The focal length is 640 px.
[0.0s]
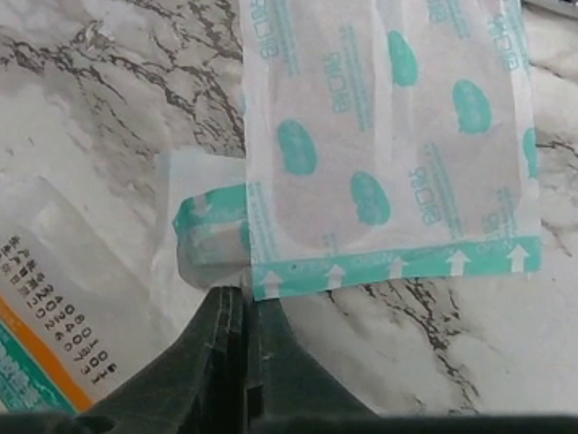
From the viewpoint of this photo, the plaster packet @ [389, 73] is 14.2cm away.
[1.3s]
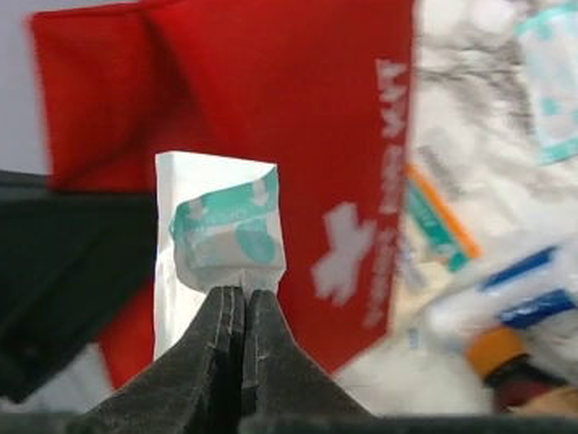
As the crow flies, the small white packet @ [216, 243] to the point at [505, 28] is 30.5cm.
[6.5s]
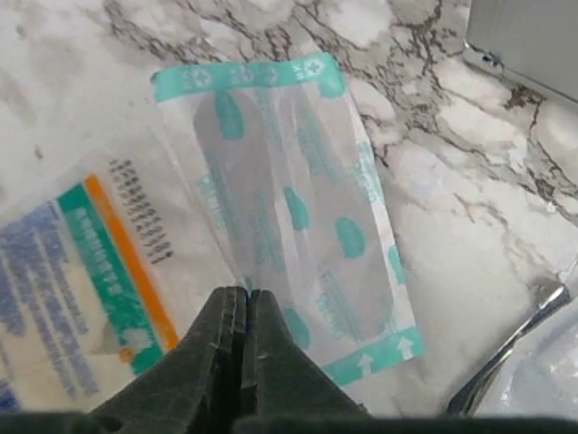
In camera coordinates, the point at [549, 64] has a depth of 19.4cm.
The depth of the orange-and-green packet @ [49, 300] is 24.2cm.
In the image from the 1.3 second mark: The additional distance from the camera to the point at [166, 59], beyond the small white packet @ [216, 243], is 2.4cm.
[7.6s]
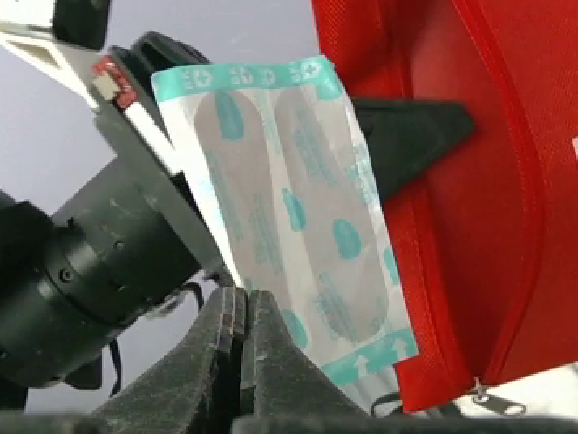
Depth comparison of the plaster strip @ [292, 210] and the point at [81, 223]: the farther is the point at [81, 223].
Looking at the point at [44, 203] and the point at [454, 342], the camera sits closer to the point at [454, 342].
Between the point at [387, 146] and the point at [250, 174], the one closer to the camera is the point at [250, 174].
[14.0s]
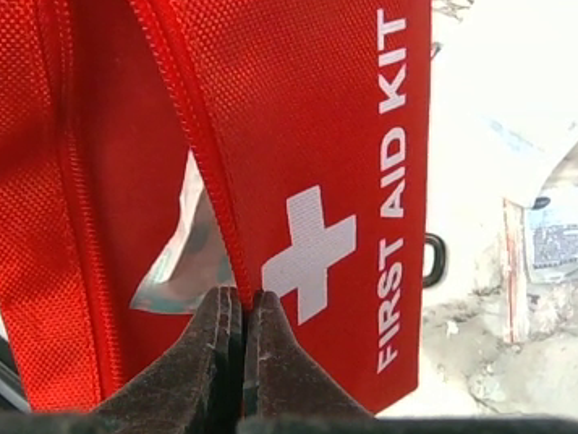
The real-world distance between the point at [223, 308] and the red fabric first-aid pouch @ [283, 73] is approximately 5.0cm.
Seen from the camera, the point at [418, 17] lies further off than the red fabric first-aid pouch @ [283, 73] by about 3.5cm.
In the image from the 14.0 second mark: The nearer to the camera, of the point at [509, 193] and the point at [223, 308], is the point at [223, 308].
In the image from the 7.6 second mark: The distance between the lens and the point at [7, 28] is 23.6cm.
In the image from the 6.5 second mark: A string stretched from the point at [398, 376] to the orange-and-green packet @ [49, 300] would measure 13.4cm.
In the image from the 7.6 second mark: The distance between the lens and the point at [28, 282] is 24.3cm.
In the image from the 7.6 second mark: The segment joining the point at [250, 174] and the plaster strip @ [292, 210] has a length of 1.6cm.
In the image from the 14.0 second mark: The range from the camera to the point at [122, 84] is 13.9cm.
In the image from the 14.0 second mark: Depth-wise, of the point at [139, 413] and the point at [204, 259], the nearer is the point at [139, 413].
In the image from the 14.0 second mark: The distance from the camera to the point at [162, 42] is 10.8cm.
